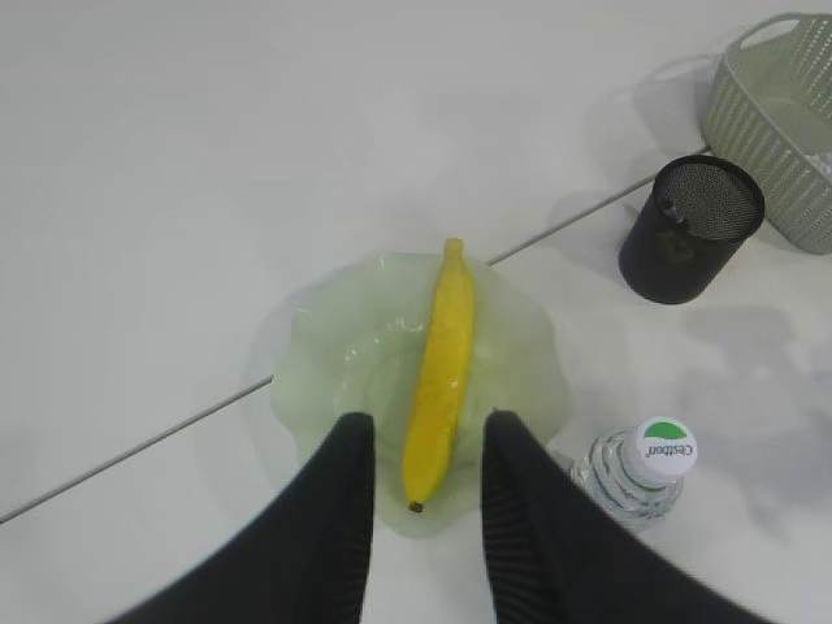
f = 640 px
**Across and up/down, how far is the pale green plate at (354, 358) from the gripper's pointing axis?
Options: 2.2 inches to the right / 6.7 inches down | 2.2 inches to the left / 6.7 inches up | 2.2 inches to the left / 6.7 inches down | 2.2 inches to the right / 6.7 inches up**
2.2 inches to the left / 6.7 inches down

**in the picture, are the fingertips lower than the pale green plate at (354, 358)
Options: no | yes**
yes

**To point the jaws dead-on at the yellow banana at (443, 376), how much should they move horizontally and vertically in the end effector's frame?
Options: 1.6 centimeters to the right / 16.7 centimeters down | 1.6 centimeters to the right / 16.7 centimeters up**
1.6 centimeters to the right / 16.7 centimeters down

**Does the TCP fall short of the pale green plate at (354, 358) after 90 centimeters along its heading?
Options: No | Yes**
No

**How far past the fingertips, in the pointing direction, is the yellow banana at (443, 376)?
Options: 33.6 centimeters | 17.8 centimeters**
33.6 centimeters

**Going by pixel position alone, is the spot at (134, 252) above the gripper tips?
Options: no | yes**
yes

